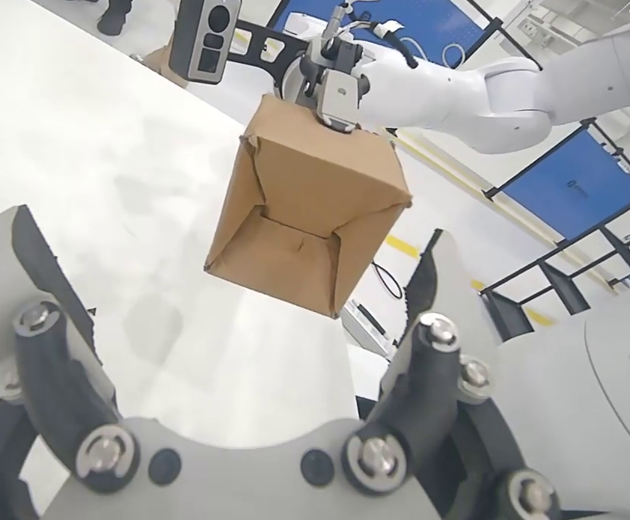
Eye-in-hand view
> Depth to the carton seen at (312, 188), please. Give it in m. Just the number.
0.17
> In this image, which is closer: the spot at (132, 83) or the spot at (545, 310)?
spot at (132, 83)
> closest to cam between the spot at (453, 47) and the spot at (165, 169)?
spot at (165, 169)
> what is distance of the spot at (539, 178) to the camera
Give it in m. Just the number.
4.13
> What's the camera's distance to the spot at (594, 291)? Give it in m. Just the number.
4.03
> how far away is the spot at (66, 170) from the camera in this shot
Give it in m. Just the number.
0.33
